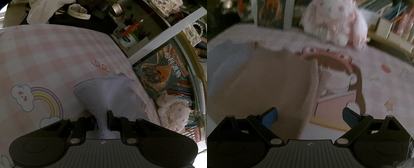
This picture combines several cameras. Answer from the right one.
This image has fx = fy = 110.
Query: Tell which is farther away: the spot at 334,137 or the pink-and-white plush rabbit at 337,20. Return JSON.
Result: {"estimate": "pink-and-white plush rabbit at 337,20"}
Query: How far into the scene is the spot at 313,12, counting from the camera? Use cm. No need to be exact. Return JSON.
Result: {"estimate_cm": 31}
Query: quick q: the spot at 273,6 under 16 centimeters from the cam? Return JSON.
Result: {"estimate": false}
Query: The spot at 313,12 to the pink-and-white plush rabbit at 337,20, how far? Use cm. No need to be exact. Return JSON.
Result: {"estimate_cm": 9}
